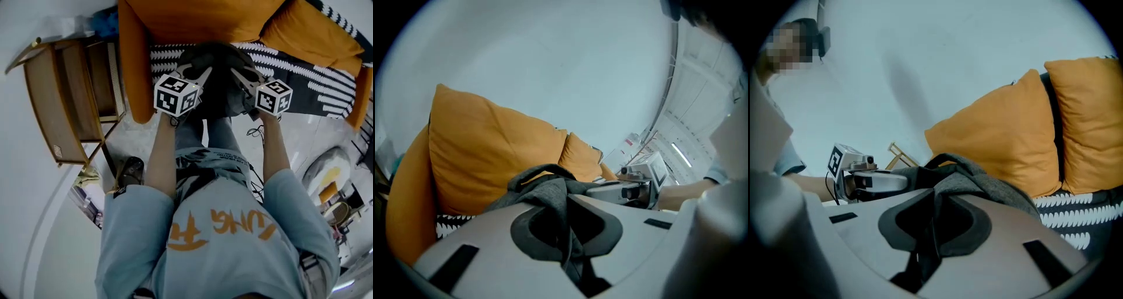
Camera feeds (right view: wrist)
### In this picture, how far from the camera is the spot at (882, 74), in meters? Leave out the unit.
0.438

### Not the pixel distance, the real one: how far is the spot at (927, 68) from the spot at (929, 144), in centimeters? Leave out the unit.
39.3

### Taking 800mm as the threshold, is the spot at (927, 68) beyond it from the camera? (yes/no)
no

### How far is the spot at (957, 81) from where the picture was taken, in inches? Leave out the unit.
13.9

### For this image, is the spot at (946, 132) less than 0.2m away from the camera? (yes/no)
no

